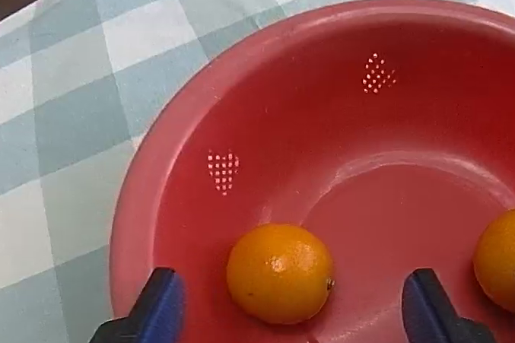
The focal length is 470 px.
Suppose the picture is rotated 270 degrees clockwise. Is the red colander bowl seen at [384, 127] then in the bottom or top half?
Top.
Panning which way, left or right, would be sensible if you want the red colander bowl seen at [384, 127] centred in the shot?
Right.
